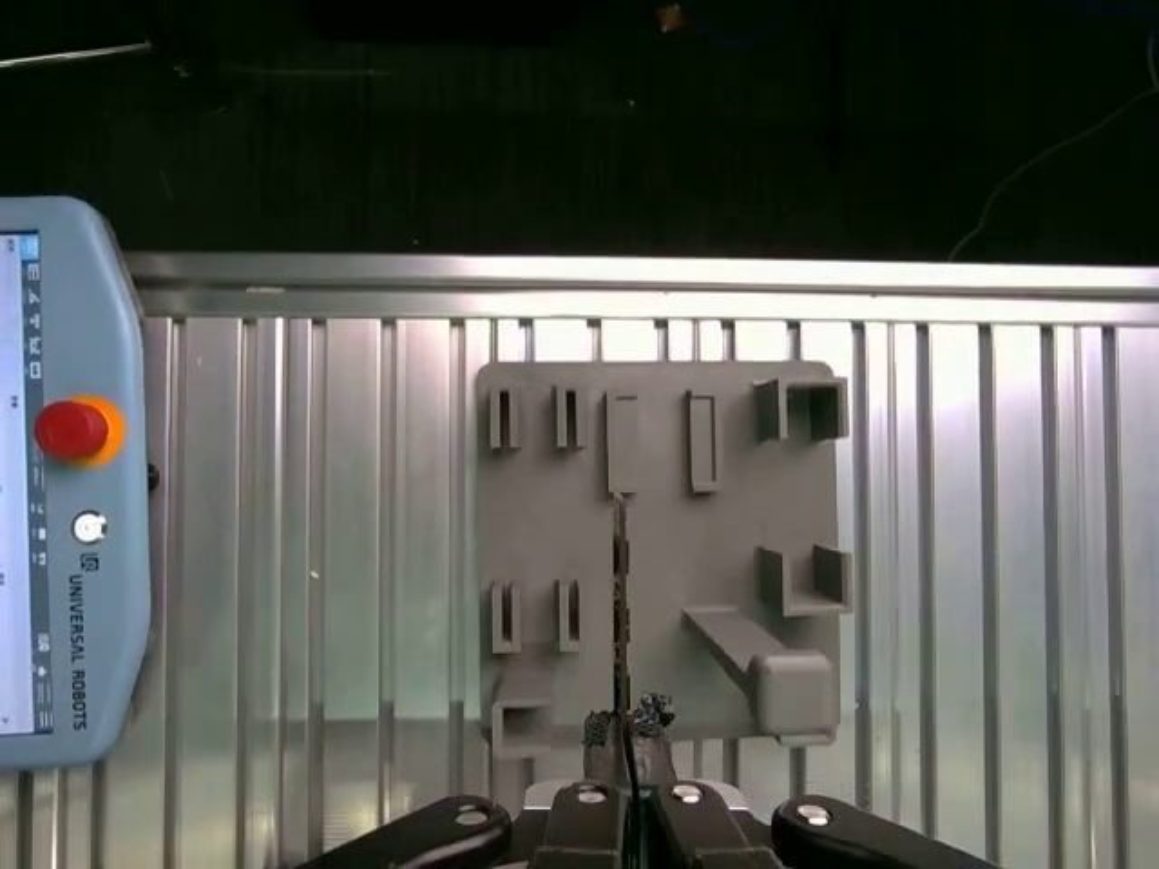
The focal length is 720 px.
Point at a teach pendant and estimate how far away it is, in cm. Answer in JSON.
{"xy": [64, 487], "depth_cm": 36.5}
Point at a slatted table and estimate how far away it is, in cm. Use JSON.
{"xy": [1015, 544], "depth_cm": 43.1}
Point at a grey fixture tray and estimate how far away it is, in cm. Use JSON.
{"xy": [725, 525], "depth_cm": 41.4}
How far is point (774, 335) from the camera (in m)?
0.426
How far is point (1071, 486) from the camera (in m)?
0.434
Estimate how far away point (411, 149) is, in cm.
121.5
